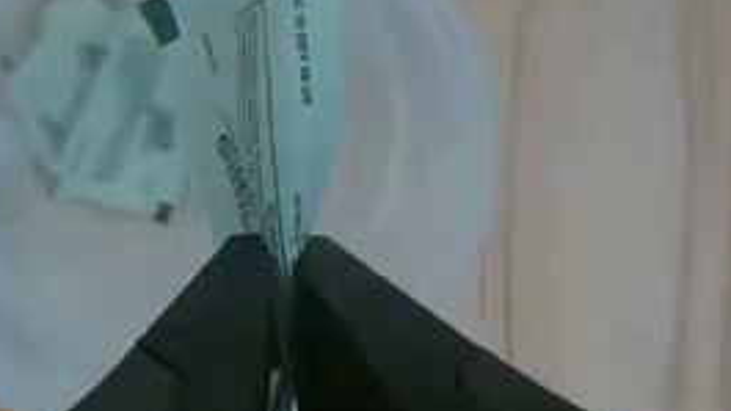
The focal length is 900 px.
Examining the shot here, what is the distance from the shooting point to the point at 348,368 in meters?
0.08

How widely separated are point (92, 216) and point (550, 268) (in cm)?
14.8

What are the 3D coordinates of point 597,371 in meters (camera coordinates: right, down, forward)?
(0.072, 0.052, 0.314)

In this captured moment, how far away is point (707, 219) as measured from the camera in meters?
0.31

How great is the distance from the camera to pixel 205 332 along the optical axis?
0.08 m

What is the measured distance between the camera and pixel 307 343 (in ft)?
0.31

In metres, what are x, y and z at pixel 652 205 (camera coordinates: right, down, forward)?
(0.087, -0.001, 0.302)

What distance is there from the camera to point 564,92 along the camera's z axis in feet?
0.91

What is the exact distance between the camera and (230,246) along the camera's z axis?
10.1cm

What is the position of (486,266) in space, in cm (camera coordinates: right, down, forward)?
(3.5, 1.8, 28.5)

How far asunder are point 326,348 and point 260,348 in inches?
0.47

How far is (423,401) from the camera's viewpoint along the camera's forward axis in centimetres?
7.0

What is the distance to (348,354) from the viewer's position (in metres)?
0.08

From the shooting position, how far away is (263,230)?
10.6cm
